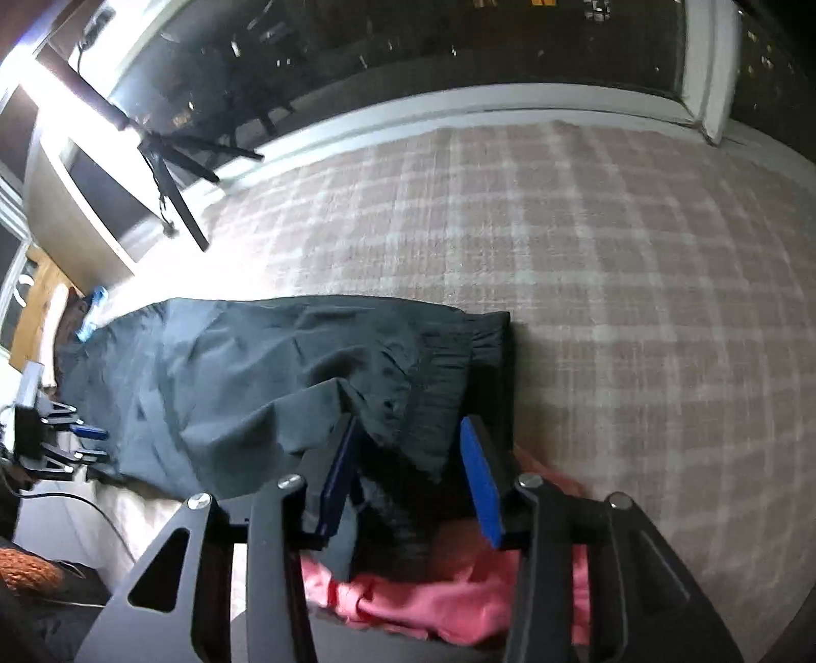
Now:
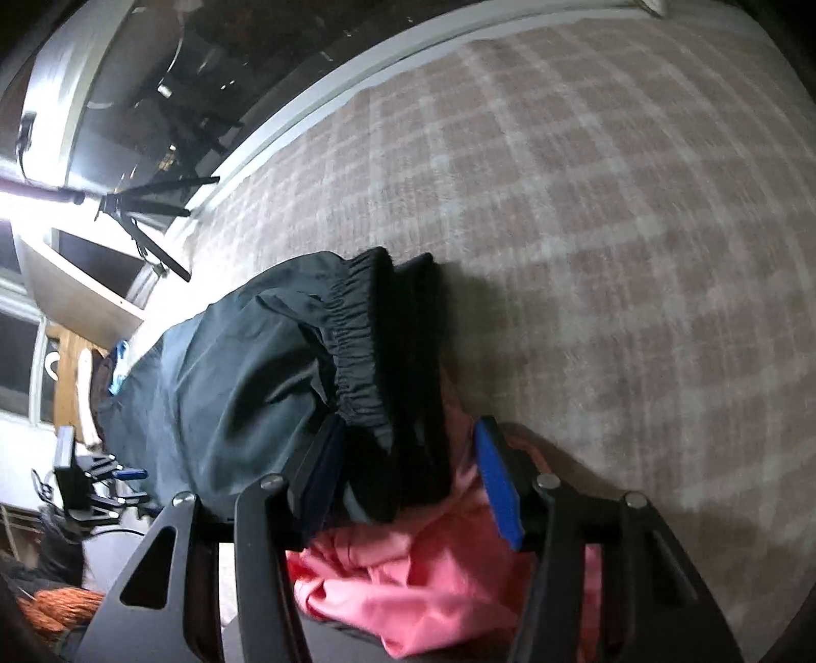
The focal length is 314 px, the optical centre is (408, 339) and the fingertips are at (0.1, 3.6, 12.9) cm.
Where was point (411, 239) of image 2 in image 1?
[486, 293]
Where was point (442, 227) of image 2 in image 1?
[516, 291]
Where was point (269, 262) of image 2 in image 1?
[322, 266]
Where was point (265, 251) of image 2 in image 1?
[318, 251]
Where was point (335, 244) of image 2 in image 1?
[405, 272]
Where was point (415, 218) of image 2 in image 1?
[491, 275]
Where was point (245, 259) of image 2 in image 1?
[289, 251]
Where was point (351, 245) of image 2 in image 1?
[423, 278]
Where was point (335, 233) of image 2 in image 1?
[406, 262]
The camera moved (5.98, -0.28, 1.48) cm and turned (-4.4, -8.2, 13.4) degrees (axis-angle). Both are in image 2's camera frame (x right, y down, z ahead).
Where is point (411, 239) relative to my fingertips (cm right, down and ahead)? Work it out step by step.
In image 1: (486, 293)
Lens distortion: small
Without the rotation = (486, 293) rotated by (4.4, 8.2, -13.4) degrees = (520, 242)
Disparity in x = 520 - 411 = 109 px
Pixels from centre = 520 - 408 = 112 px
Depth = (focal length * move right - pixels from centre * move ahead) / disparity = (314 * 5.98 - 112 * 1.48) / 109 = (1877.72 - 165.76) / 109 = 1711.96 / 109 = 15.7 cm
Right of the camera = (x - centre x) * depth / focal length = (411 - 408) * 15.7 / 314 = 0.1 cm
Down from the camera = (y - centre y) * depth / focal length = (239 - 339) * 15.7 / 314 = -5.0 cm
From the fingertips = (right, down, depth) - fingertips = (0.1, -5.0, 15.7) - (0.1, 3.6, 12.9) = (0.0, -8.6, 2.8) cm
Is that point where the fingertips would close? no
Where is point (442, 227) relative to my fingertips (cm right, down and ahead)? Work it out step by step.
In image 1: (516, 291)
Lens distortion: small
Without the rotation = (516, 291) rotated by (4.4, 8.2, -13.4) degrees = (553, 231)
Disparity in x = 553 - 442 = 111 px
Pixels from centre = 553 - 408 = 145 px
Depth = (focal length * move right - pixels from centre * move ahead) / disparity = (314 * 5.98 - 145 * 1.48) / 111 = (1877.72 - 214.6) / 111 = 1663.12 / 111 = 15.0 cm
Right of the camera ~ 1.7 cm
Down from the camera ~ -5.6 cm
From the fingertips = (right, down, depth) - fingertips = (1.7, -5.6, 15.0) - (0.1, 3.6, 12.9) = (1.6, -9.2, 2.1) cm
Is that point where the fingertips would close? no
